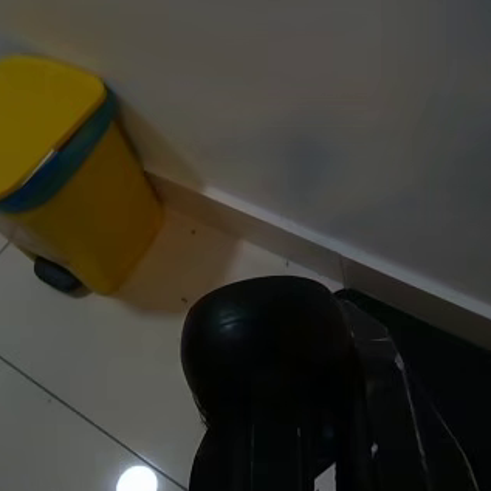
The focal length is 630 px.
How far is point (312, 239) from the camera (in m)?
0.776
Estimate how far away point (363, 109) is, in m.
0.510
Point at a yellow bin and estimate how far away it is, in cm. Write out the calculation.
Position in the image: (25, 141)
Edge pixels: (10, 220), (106, 91)
Size in the image = √((106 − 10)² + (220 − 91)²) = 161 px
Physical size ≈ 19.1 cm
Depth = focal length × physical size ÷ size in the image = 630 × 19.1 ÷ 161 = 74.7 cm
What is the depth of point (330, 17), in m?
0.447
